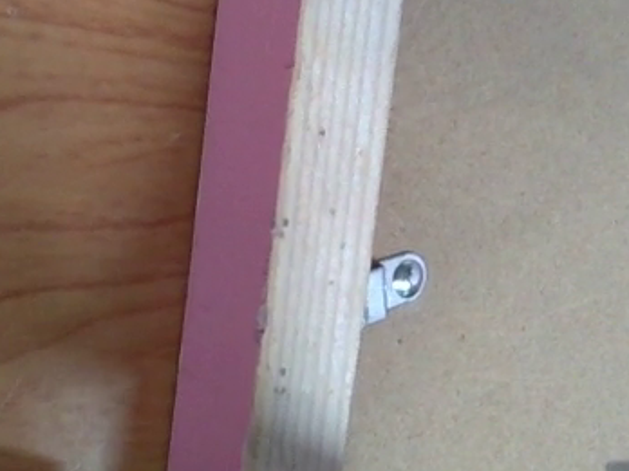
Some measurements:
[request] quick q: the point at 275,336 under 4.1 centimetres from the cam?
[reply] no
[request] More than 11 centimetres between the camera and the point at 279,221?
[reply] no
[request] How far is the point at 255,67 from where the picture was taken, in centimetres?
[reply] 8.6 centimetres
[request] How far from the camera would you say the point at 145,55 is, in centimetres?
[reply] 9.1 centimetres
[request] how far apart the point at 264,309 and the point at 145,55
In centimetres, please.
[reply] 3.7 centimetres
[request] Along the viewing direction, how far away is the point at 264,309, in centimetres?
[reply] 8.1 centimetres
